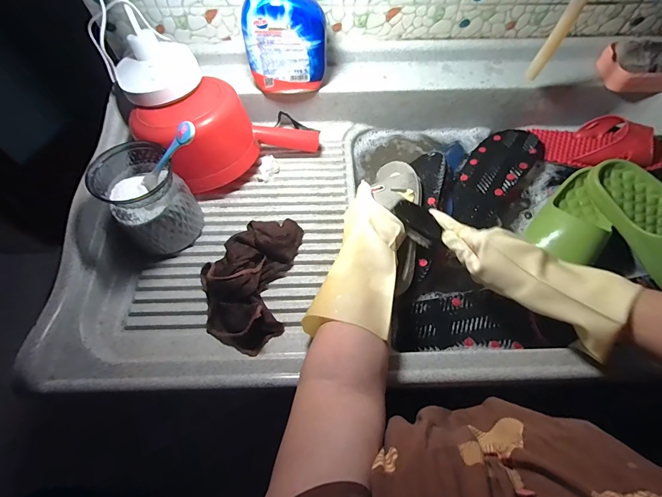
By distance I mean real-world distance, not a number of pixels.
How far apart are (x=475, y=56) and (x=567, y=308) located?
0.472 m

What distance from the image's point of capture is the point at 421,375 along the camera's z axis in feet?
1.286

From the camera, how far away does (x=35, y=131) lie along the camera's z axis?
112.1 centimetres

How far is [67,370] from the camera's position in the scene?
1.292ft

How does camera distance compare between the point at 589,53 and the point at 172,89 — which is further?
the point at 589,53

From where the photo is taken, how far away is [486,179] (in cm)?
60.3

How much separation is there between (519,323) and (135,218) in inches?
21.41

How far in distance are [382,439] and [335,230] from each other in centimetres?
30.2

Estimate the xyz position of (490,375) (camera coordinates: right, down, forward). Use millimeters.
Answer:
(182, 145, 393)

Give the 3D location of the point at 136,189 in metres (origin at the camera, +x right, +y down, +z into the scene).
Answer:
(-0.264, -0.079, 0.466)

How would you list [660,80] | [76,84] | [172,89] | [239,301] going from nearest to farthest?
[239,301], [172,89], [660,80], [76,84]

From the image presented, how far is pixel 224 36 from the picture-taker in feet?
1.920

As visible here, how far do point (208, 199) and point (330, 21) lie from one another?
0.356m

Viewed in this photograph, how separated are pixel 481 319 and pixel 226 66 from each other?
59.5 cm

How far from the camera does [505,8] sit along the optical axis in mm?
561

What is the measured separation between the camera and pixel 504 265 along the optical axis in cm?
41.7

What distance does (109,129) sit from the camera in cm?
52.8

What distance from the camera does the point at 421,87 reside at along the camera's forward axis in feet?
1.958

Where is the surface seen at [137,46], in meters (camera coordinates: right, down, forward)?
(-0.293, -0.305, 0.523)

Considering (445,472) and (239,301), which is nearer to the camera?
(445,472)

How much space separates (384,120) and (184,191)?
1.278 feet

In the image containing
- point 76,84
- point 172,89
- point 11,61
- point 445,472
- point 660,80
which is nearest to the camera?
point 445,472

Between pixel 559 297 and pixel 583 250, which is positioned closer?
pixel 559 297
